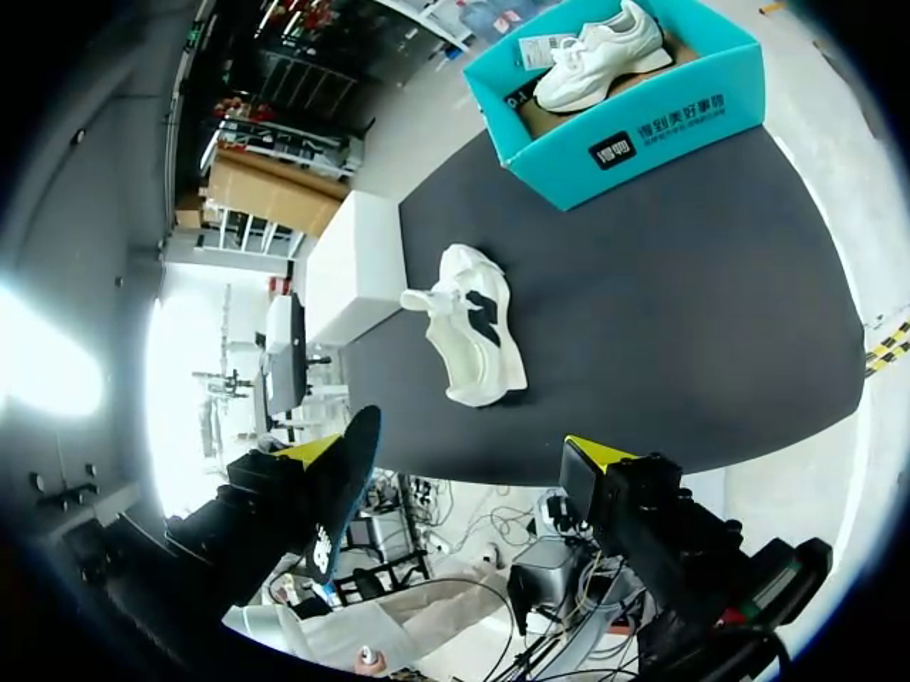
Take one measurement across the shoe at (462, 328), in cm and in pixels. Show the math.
Actual size ~ 13.3 cm
Opposite edges: (432, 344), (506, 307)
Size in pixels = sqrt((506 - 432)**2 + (344 - 307)**2) = 83 px
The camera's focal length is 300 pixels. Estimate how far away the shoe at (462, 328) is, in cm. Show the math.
Distance from the camera = focal length * actual size / size in pixels = 300 * 13.3 / 83 = 48.1 cm
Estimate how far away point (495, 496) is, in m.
1.387
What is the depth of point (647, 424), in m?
0.321
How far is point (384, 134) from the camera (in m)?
2.613
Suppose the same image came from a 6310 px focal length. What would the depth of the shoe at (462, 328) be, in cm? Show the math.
Distance from the camera = focal length * actual size / size in pixels = 6310 * 13.3 / 83 = 1011.1 cm
